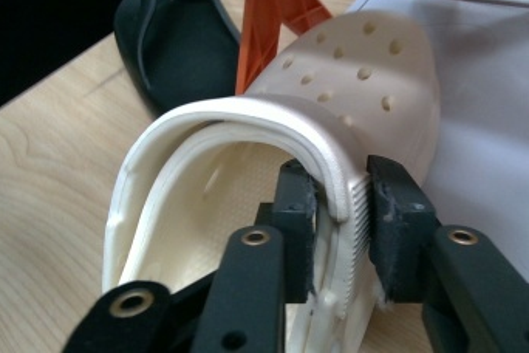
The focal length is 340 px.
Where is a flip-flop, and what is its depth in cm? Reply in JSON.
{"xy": [177, 34], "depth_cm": 29.0}
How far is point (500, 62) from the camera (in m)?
0.239
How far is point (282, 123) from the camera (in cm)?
9.3
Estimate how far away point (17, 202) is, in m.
0.246
